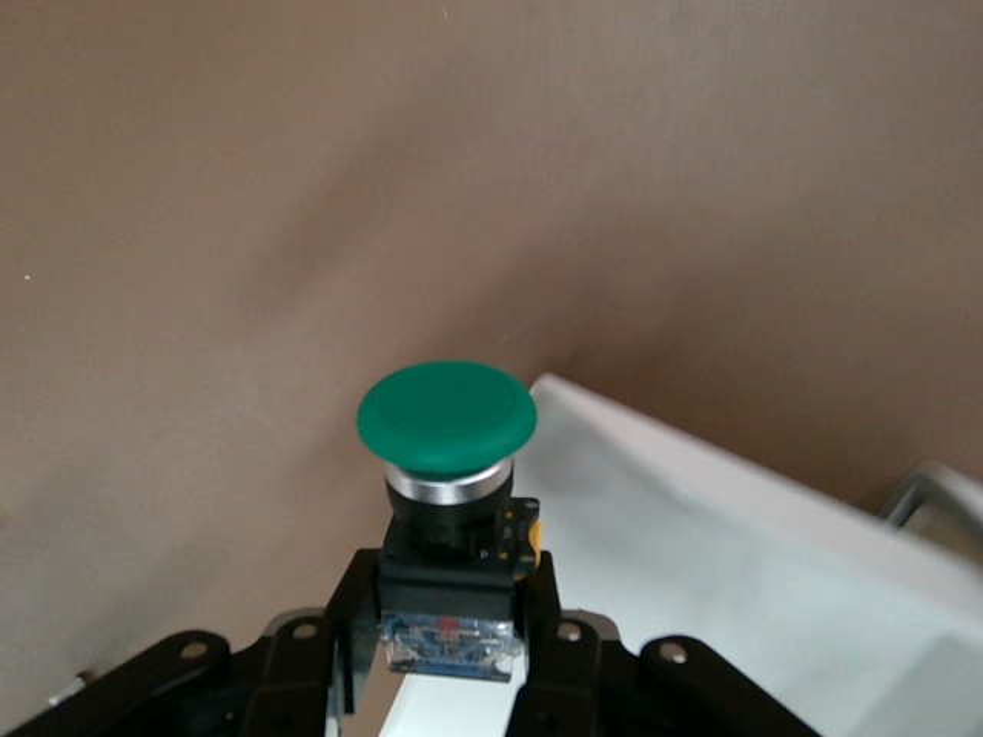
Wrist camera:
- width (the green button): 3.7 centimeters.
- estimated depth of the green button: 12.4 centimeters.
